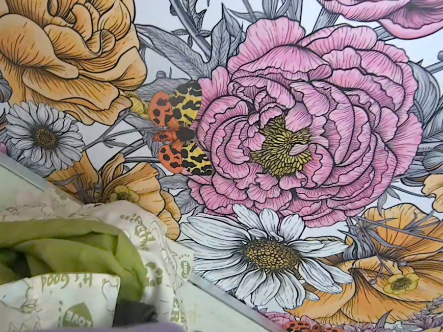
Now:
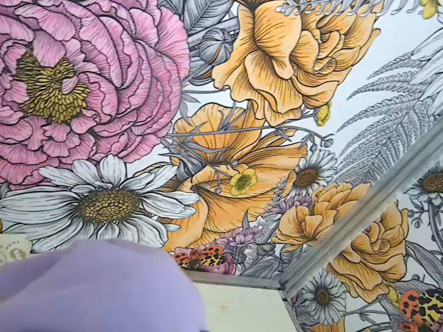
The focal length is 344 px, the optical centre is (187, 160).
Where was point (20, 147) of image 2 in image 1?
[231, 182]
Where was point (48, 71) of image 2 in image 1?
[288, 133]
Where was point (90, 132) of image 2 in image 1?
[292, 191]
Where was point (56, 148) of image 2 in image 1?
[257, 193]
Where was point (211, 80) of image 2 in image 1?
[422, 185]
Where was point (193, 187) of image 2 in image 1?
[351, 269]
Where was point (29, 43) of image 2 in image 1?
[287, 109]
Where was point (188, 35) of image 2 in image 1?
[422, 142]
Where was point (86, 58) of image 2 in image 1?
[323, 134]
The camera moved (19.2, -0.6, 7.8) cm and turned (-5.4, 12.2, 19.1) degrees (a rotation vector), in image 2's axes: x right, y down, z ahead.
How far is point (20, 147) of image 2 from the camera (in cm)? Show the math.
In image 1: (231, 182)
Lens distortion: small
Without the rotation = (231, 182) rotated by (5.4, -12.2, -19.1) degrees = (158, 147)
Shift in x = 158 - 20 = 138 px
Pixels from centre = 158 - 187 = -29 px
Depth = (focal length * move right - pixels from centre * move ahead) / shift = (344 * 19.2 - (-29) * 7.8) / 138 = (6604.8 - (-226.2)) / 138 = 6831 / 138 = 49.5 cm
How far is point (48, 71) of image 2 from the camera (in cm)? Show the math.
In image 1: (288, 133)
Lens distortion: small, but non-square pixels can throw off triangulation
Estimated depth ≈ 44.1 cm
